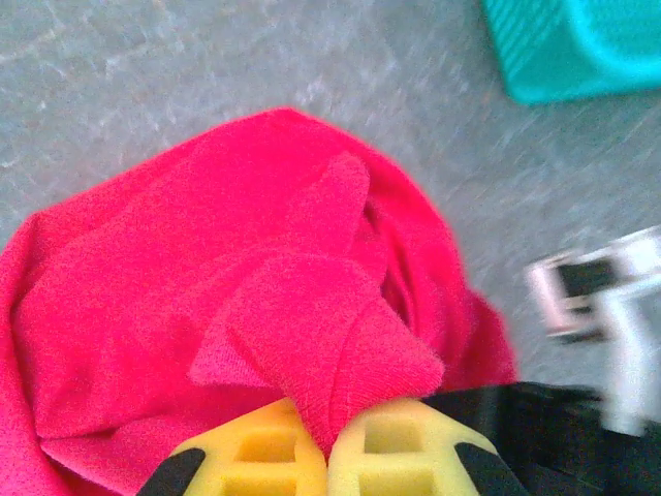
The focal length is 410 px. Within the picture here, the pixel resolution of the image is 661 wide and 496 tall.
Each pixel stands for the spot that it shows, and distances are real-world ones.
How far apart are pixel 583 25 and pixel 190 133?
0.812ft

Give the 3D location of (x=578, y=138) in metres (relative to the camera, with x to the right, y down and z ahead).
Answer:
(0.215, -0.093, 0.341)

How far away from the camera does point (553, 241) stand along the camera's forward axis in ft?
1.056

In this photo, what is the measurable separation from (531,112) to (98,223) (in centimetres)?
33.9

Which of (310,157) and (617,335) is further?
(310,157)

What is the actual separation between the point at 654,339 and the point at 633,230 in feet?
0.294

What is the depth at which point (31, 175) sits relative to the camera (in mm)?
258

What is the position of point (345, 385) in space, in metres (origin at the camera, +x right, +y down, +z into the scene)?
(0.004, 0.028, 0.082)

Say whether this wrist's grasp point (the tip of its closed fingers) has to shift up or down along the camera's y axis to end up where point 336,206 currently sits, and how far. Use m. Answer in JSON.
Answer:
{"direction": "up", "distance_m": 0.062}

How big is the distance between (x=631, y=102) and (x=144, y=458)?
46.2 cm

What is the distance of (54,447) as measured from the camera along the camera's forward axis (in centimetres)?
21.4

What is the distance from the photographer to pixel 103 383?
8.85 inches

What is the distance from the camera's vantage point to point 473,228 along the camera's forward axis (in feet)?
1.018

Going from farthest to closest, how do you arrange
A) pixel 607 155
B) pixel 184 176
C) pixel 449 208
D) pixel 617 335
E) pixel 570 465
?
pixel 607 155, pixel 449 208, pixel 184 176, pixel 617 335, pixel 570 465

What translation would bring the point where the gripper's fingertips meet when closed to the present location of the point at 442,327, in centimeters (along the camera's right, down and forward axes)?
(7.6, 1.7, 17.3)

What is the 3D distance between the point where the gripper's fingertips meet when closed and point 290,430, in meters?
0.024

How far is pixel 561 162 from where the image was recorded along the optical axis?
334 millimetres

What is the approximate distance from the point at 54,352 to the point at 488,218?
30.4cm

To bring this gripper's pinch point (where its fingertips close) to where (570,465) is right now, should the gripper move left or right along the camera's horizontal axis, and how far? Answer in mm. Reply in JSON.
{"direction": "right", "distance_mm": 81}

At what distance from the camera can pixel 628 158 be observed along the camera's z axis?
348mm

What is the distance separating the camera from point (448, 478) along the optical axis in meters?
0.056

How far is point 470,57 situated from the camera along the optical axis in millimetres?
332

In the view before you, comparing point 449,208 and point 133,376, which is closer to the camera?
point 133,376

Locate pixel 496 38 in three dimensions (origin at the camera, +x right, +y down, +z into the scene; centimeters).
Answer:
(13.8, -16.9, 32.5)

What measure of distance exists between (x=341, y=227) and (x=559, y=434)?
0.503 feet

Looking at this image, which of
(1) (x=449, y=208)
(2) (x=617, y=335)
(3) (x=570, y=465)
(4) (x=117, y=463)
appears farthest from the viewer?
(1) (x=449, y=208)

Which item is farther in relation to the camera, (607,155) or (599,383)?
(607,155)
